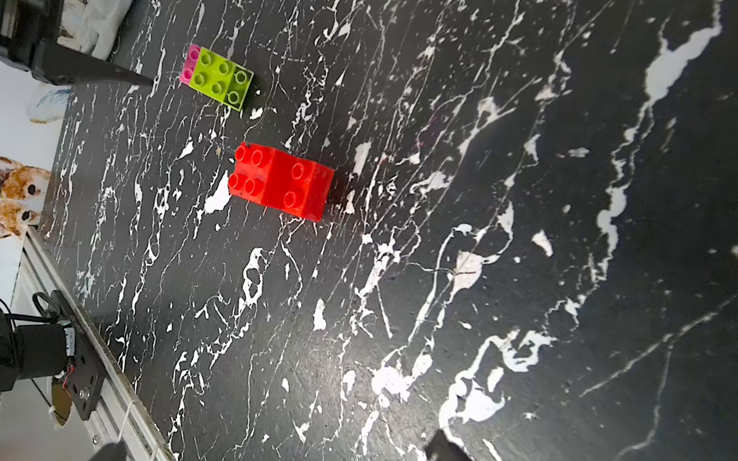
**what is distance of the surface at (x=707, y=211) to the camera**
0.181 m

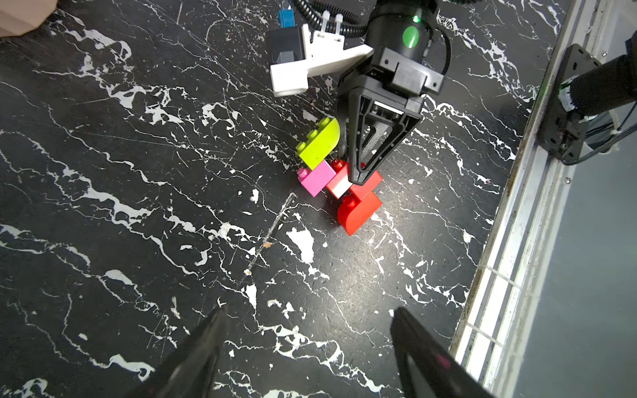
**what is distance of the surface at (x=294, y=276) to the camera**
0.249 m

